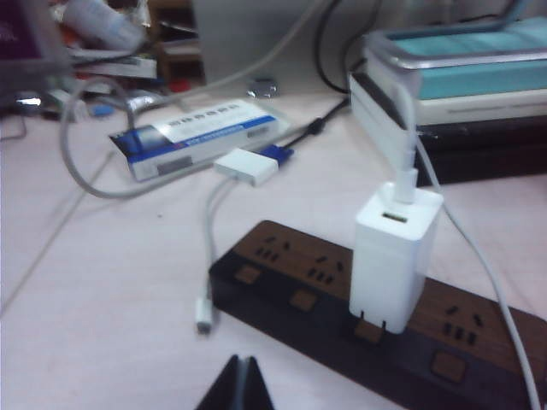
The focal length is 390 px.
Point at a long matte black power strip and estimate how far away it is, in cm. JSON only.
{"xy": [325, 307], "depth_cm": 23.1}
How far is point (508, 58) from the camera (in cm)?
38.4
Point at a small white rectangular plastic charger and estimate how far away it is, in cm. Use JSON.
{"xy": [394, 255], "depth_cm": 18.7}
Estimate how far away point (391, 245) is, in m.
0.185
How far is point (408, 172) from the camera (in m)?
0.188
